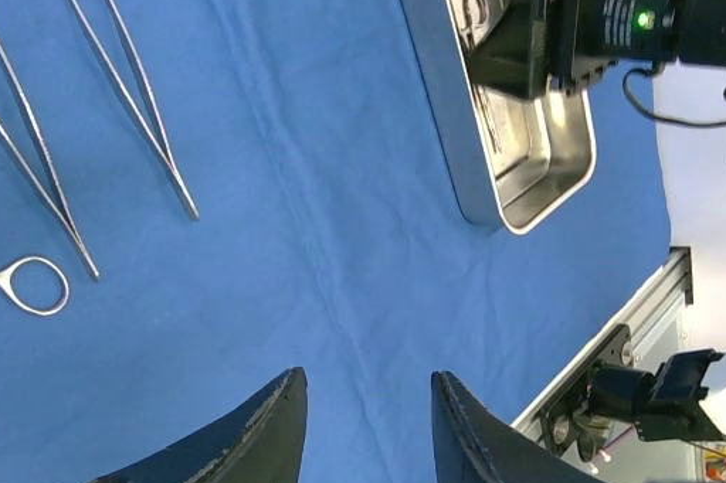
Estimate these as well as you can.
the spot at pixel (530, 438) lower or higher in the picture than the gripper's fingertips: lower
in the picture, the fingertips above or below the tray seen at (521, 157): below
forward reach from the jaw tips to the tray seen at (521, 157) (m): 0.348
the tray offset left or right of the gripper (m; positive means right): 0.118
